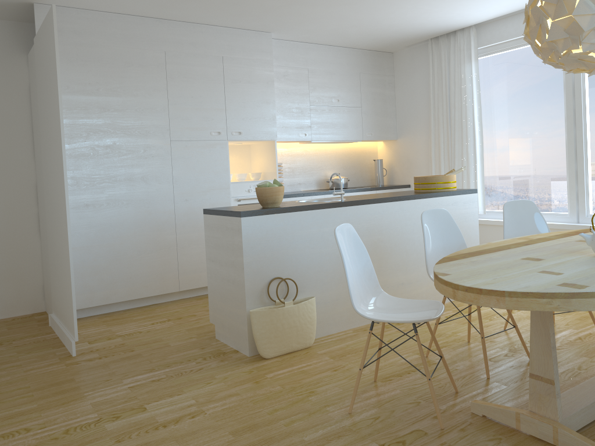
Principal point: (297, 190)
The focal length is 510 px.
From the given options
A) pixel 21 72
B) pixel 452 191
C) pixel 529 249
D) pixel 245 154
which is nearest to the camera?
pixel 529 249

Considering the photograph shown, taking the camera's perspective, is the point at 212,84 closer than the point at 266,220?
No

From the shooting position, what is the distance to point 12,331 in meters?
4.22

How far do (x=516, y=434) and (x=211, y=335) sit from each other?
89.3 inches

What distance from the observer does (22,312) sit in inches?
187

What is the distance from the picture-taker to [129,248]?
185 inches

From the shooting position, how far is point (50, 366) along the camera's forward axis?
337cm

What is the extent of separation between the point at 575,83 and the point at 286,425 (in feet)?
14.0

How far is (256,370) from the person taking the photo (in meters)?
3.10

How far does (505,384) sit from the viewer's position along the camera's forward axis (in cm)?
273

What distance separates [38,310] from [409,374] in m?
3.61

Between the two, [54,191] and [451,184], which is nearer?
[54,191]

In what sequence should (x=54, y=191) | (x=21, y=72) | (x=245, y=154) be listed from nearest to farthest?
(x=54, y=191) → (x=21, y=72) → (x=245, y=154)

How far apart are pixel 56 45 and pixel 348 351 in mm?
2826

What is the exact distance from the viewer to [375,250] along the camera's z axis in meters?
3.96

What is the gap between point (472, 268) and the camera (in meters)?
2.23

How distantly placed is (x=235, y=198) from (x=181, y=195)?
59 cm

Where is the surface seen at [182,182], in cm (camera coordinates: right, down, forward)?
(-112, -8, 497)

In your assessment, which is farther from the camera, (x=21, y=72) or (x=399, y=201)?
(x=21, y=72)

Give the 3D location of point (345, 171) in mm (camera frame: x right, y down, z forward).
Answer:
(640, -261, 6863)

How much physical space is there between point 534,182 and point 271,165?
2797 millimetres

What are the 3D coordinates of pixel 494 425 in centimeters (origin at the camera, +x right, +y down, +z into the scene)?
(88, 105, 230)

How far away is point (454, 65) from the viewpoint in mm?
5946
